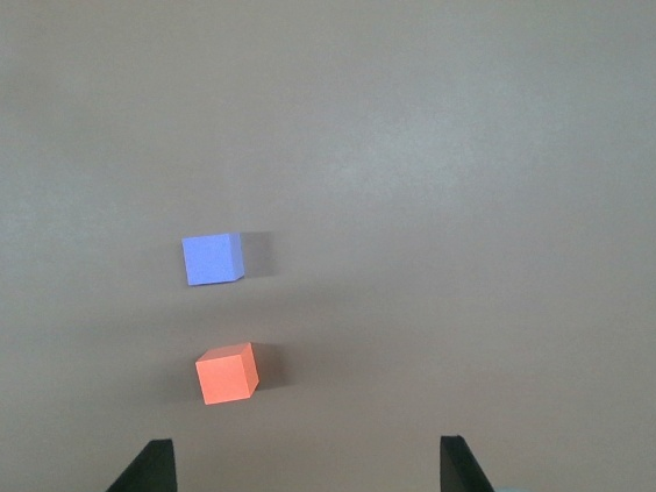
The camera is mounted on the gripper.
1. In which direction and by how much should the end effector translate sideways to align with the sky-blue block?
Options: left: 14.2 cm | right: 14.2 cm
left: 14.2 cm
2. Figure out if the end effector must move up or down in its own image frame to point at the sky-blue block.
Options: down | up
up
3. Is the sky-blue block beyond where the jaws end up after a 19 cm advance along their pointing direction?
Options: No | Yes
Yes
